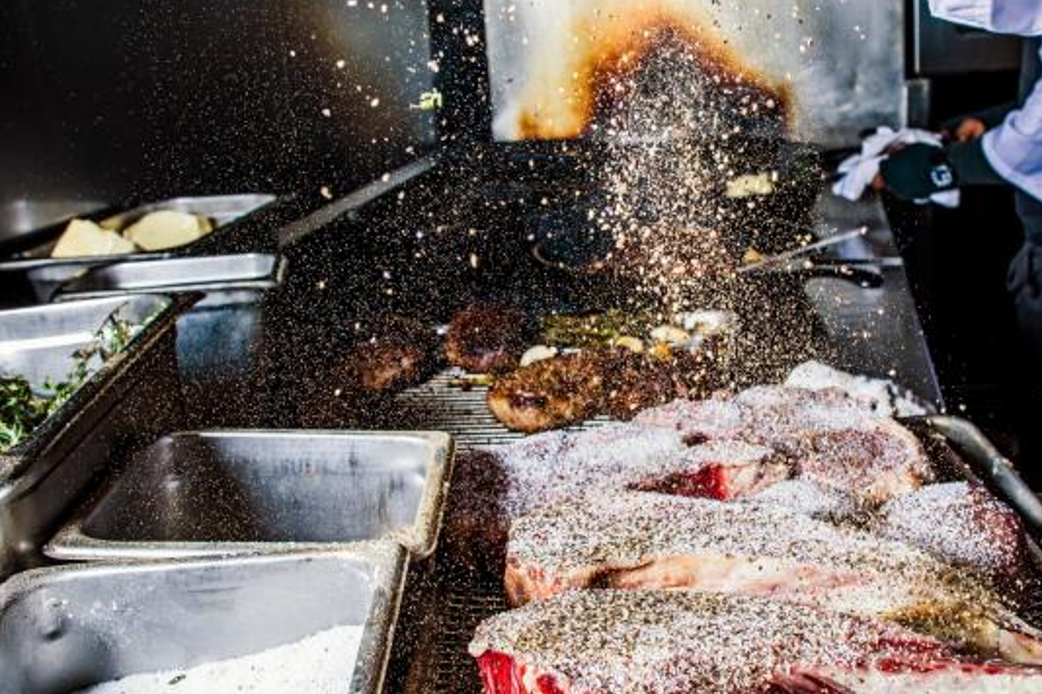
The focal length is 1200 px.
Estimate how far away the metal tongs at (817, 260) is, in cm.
112.3
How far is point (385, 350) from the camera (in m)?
0.919
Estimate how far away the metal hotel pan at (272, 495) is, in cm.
64.3
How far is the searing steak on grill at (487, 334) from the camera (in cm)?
96.4
